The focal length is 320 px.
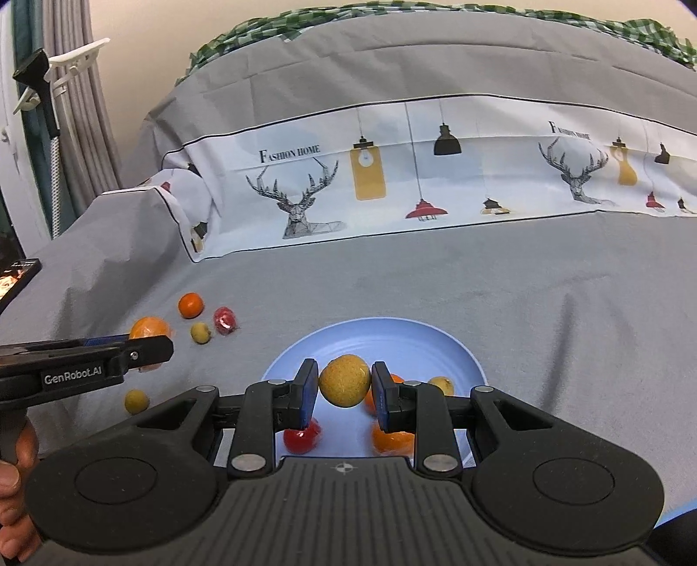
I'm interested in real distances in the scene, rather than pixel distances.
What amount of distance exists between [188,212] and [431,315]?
0.502m

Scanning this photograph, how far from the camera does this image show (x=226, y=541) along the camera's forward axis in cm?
3.6

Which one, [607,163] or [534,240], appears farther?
[607,163]

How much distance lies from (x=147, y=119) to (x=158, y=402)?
0.720m

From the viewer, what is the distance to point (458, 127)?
56.3cm

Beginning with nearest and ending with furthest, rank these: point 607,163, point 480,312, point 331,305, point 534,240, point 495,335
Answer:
point 495,335 < point 480,312 < point 331,305 < point 534,240 < point 607,163

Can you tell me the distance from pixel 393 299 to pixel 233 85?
59.3 cm

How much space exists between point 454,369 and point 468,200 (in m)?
0.431

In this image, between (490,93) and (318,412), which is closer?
(318,412)

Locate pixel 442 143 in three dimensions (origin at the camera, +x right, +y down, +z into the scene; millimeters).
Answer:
(193, -297, 583)

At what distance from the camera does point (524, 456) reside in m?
0.054

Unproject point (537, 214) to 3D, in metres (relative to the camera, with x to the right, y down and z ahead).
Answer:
(0.363, -0.147, 0.531)

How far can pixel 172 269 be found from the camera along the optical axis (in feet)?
1.770

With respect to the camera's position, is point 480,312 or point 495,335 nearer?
point 495,335

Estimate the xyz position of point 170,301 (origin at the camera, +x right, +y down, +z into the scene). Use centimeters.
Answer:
(-28.7, 1.4, 48.2)

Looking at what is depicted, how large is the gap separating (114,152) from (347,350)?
1.097 m

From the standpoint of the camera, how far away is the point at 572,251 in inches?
16.48

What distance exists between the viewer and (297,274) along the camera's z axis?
1.630ft

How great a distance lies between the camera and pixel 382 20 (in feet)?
1.674

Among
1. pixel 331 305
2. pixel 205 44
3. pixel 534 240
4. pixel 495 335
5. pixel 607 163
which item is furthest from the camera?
pixel 205 44

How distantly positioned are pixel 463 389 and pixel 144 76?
1.150 m

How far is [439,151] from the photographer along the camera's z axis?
59.2 cm

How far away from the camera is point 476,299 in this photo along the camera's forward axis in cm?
37.5
